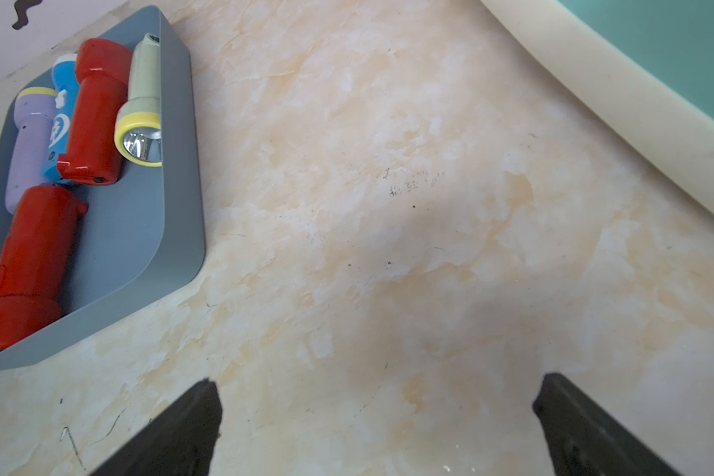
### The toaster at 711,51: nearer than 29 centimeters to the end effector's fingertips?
Yes.

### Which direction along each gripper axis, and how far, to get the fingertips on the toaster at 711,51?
11.9 centimeters to the right; 8.3 centimeters up; 7.0 centimeters forward.

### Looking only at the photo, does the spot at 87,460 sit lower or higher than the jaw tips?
Lower.

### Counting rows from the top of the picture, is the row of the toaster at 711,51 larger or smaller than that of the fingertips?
Smaller.

